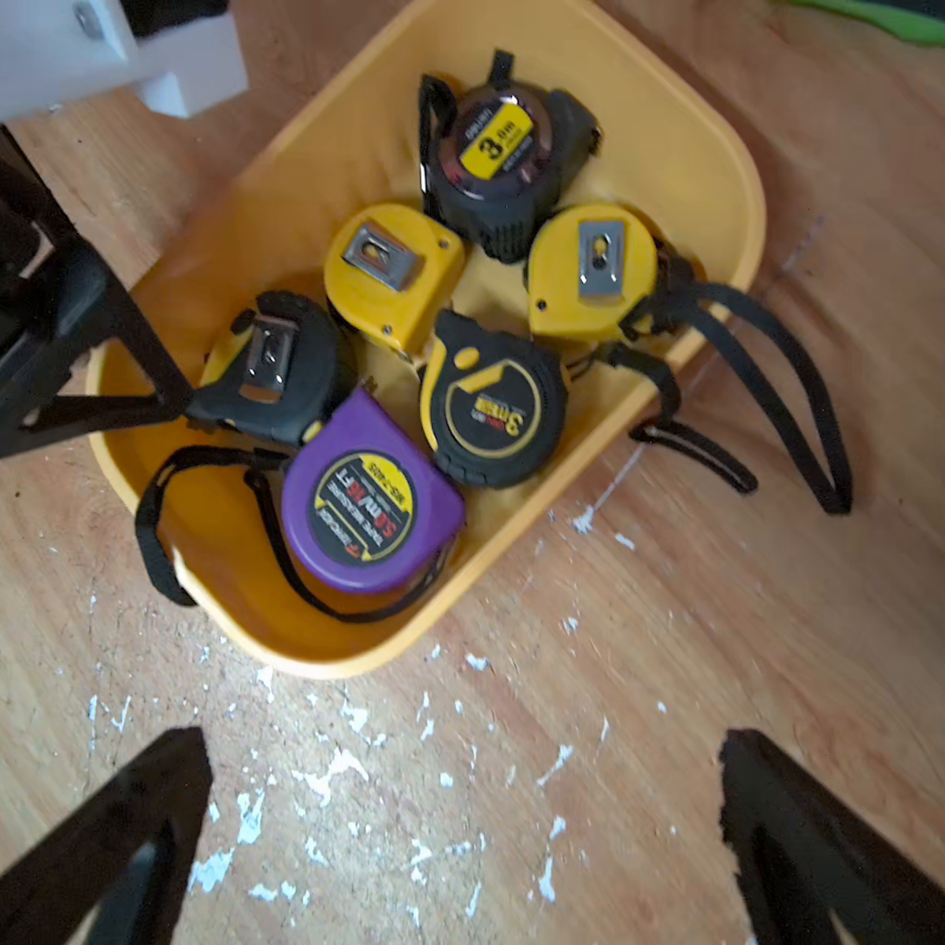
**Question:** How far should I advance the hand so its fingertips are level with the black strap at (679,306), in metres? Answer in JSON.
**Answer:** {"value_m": 0.130}

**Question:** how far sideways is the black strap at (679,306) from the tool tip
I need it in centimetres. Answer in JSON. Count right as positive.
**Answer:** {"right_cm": 7.2}

